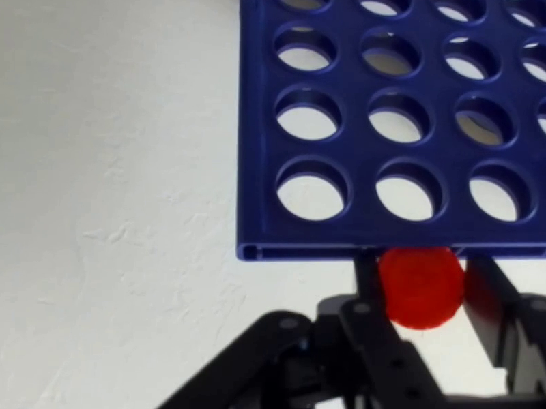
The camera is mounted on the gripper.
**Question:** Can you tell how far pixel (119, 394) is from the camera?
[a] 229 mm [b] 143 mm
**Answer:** a

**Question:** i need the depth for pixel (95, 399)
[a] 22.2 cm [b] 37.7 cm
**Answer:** a

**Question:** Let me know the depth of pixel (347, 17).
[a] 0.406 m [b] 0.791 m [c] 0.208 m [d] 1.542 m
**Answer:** c

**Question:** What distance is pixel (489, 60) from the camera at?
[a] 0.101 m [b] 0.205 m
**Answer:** b

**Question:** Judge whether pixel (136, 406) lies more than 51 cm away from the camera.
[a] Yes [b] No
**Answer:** b

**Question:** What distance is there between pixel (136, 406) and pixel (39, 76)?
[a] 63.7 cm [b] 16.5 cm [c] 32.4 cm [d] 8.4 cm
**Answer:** b

